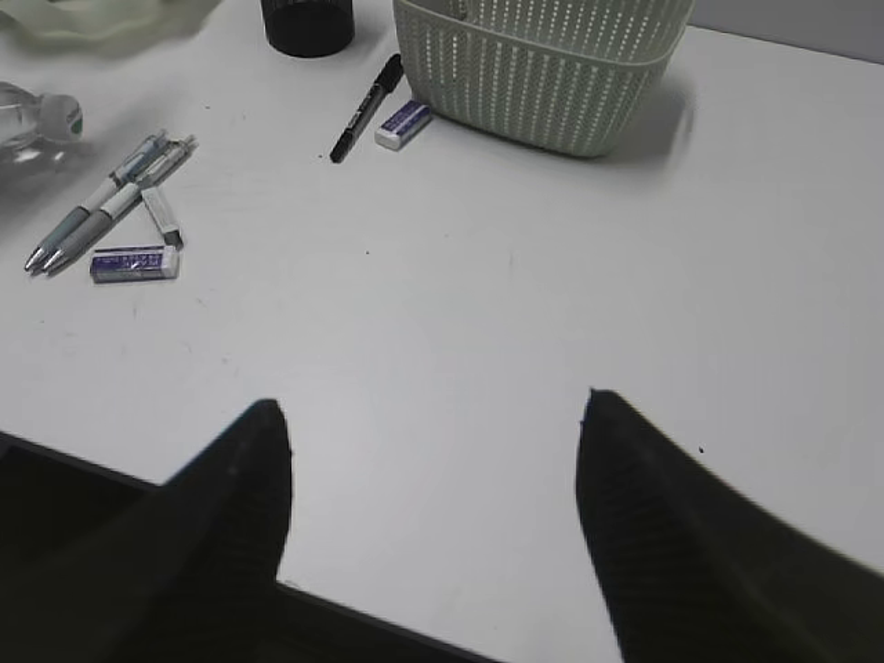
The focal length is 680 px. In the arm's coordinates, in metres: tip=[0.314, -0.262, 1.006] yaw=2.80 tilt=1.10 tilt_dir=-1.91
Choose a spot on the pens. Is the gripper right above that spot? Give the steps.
Pens: at (101, 196)
Spot straight below the gripper: below the image
Gap right in the image ≈ -0.224 m
Gap up in the image ≈ 0.296 m
Image right, in the arm's axes = (cos(yaw), sin(yaw)) = (cos(2.80), sin(2.80)) = (-0.942, 0.335)
Image up, in the arm's axes = (-sin(yaw), cos(yaw)) = (-0.335, -0.942)
Move = gap right · image right + gap up · image up = -0.224 · (-0.942, 0.335) + 0.296 · (-0.335, -0.942) = (0.112, -0.354) m
New position = tip + move = (0.314, -0.262) + (0.112, -0.354) = (0.426, -0.616) m
Distance to move = √(0.112² + (-0.354)²) = 0.371 m
Lined up (within 0.02 m)? 0.371 ≥ 0.02, so no
